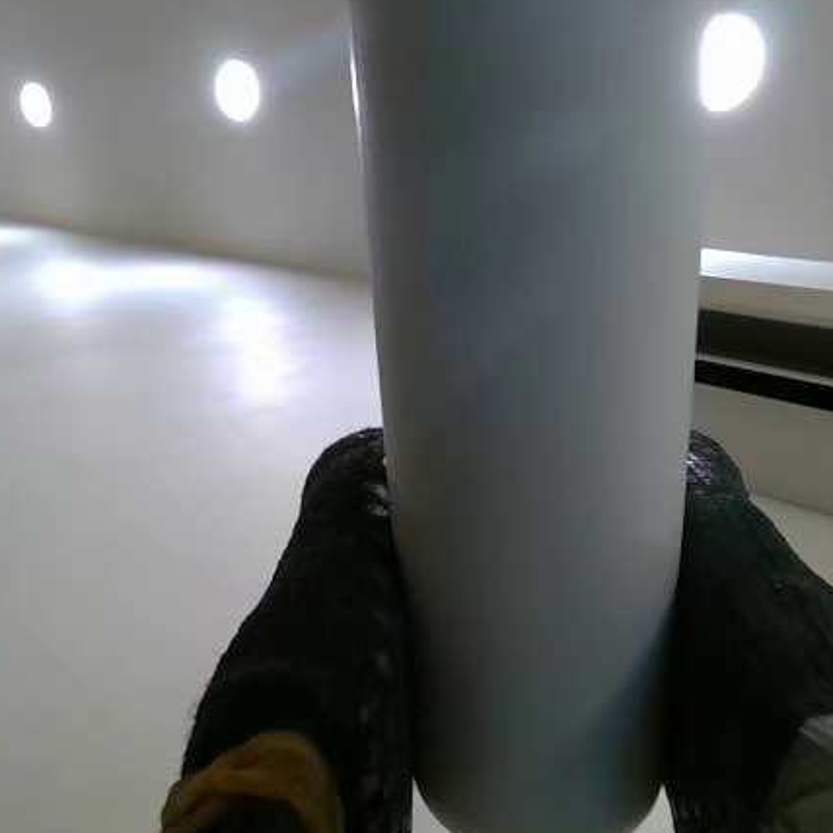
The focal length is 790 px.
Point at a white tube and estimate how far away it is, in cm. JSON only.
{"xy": [530, 111], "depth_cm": 5.5}
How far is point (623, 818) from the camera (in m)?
0.073
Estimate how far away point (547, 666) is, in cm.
6.5
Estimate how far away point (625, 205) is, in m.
0.058
